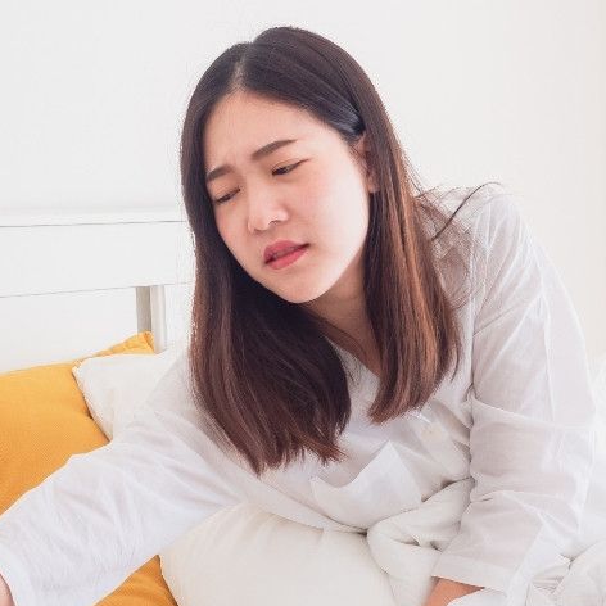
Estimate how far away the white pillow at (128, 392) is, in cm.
196.7
